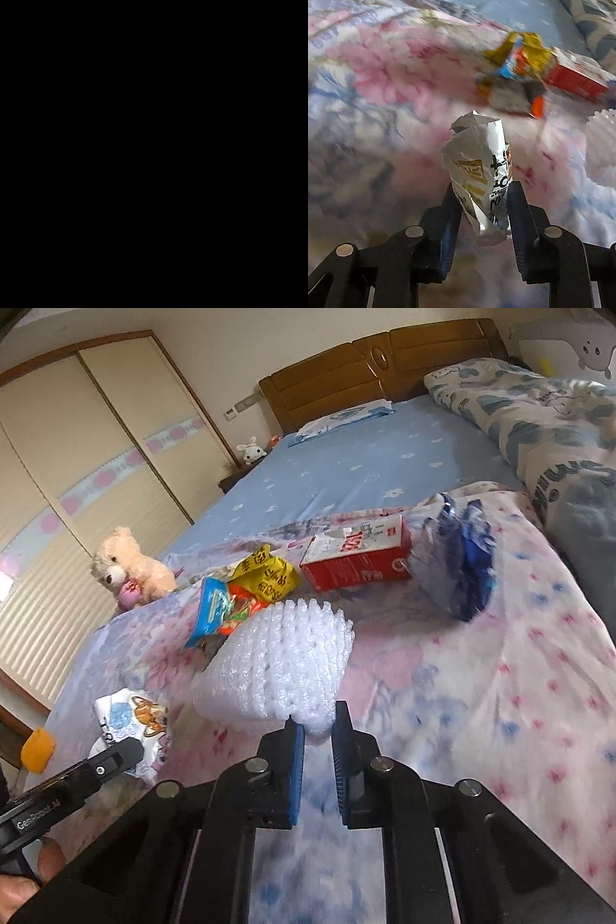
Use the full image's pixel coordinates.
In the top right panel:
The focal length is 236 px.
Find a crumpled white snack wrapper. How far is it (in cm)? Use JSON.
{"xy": [480, 176], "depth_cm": 10.0}
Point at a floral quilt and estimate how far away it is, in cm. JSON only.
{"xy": [334, 115], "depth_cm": 15.6}
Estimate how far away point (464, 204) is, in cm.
9.9
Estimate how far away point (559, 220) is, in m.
0.164
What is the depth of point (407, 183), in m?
0.146
